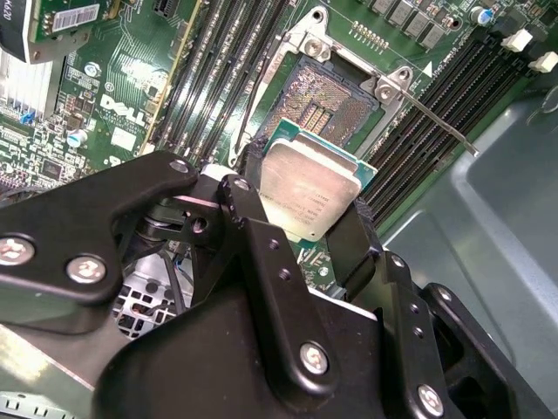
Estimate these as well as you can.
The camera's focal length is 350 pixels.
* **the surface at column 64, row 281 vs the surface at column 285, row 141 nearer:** The surface at column 64, row 281
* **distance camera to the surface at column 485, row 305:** 16.0cm
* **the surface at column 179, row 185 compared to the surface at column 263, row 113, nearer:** The surface at column 179, row 185
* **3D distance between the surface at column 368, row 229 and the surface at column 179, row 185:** 7.8cm
